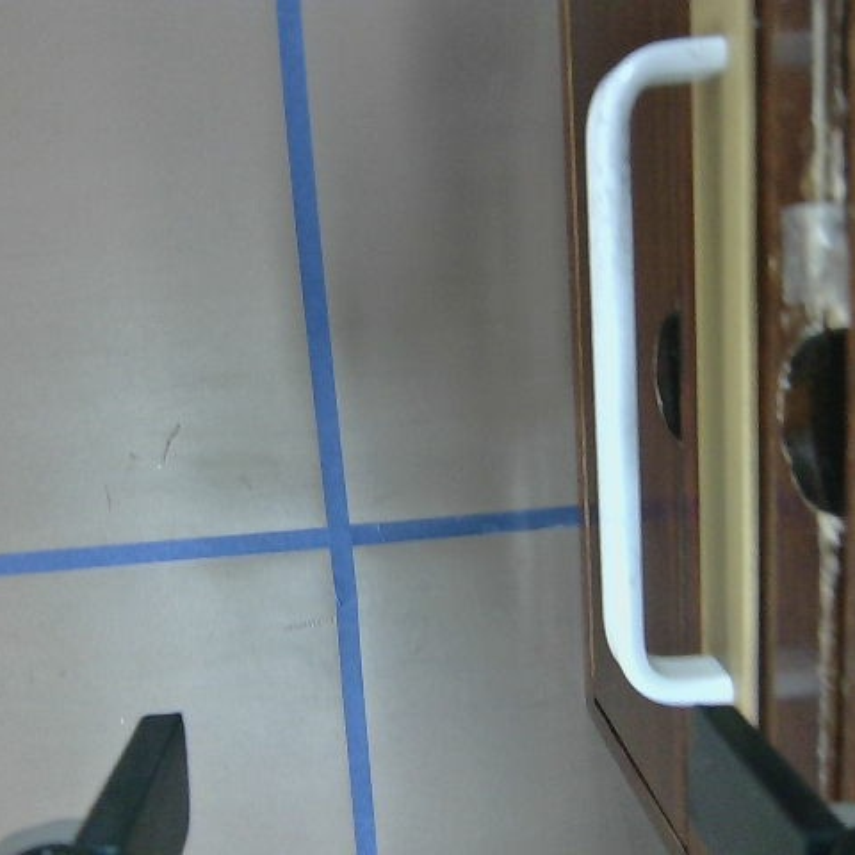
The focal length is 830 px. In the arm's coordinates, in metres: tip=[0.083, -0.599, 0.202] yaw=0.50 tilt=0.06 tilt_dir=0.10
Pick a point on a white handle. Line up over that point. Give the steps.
White handle: at (617, 374)
Spot straight below the gripper: (373, 493)
Gap right in the picture ~ 0.053 m
Gap up in the picture ~ 0.064 m
Picture right, in the arm's axes = (cos(yaw), sin(yaw)) = (cos(0.50), sin(0.50)) = (0.878, 0.479)
Picture up, in the arm's axes = (-sin(yaw), cos(yaw)) = (-0.479, 0.878)
Move = gap right * picture right + gap up * picture up = 0.053 * (0.878, 0.479) + 0.064 * (-0.479, 0.878) = (0.016, 0.082) m
New position = tip + move = (0.083, -0.599) + (0.016, 0.082) = (0.099, -0.517) m
Length of the move = sqrt(0.016**2 + 0.082**2) = 0.084 m
Already lined up (within 0.02 m)? 0.084 >= 0.02, so no
